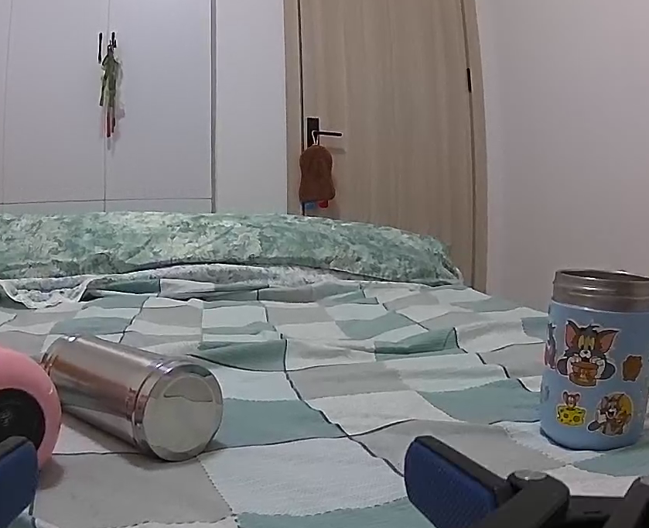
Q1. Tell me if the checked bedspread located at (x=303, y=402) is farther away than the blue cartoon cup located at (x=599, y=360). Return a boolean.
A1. True

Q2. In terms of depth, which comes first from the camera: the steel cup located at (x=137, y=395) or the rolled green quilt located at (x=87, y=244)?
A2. The steel cup.

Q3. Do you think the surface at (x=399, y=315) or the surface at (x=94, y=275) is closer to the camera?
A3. The surface at (x=399, y=315).

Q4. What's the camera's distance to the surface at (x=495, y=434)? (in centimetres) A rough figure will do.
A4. Approx. 37 centimetres.

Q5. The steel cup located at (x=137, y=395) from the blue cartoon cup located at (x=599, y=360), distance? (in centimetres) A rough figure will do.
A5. Approx. 29 centimetres.

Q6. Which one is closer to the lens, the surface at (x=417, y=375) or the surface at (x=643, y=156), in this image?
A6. The surface at (x=417, y=375).

